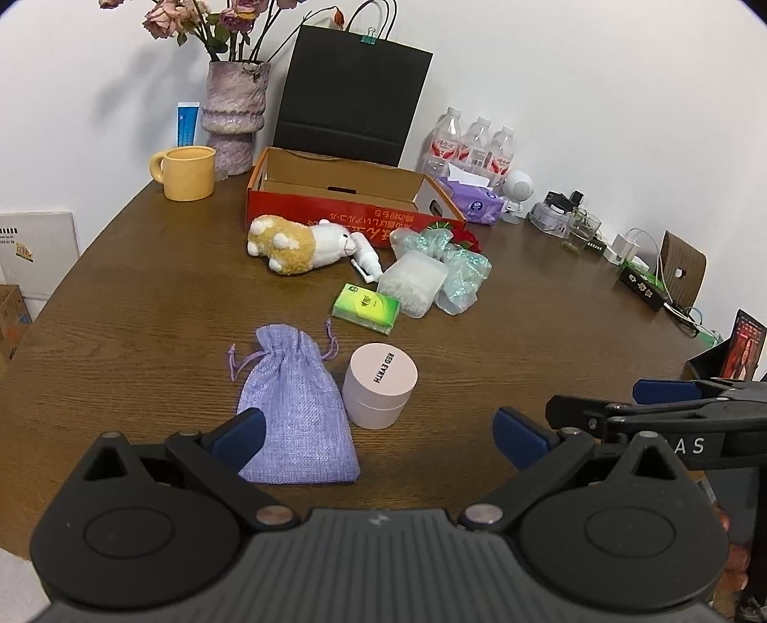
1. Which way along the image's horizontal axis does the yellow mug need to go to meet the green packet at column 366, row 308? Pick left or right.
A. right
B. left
A
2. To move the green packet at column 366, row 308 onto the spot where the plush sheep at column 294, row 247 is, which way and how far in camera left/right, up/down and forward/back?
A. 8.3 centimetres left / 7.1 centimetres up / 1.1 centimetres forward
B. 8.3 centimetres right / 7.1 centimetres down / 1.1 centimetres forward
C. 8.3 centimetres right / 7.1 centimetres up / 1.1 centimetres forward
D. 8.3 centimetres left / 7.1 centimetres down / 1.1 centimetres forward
A
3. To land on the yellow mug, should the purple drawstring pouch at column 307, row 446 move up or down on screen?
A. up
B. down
A
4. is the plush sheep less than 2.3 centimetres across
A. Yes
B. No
B
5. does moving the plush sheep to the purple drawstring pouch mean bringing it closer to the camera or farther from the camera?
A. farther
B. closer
B
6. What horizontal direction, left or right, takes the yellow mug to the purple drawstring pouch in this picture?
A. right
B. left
A
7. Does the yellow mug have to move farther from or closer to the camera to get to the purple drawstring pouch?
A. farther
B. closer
B
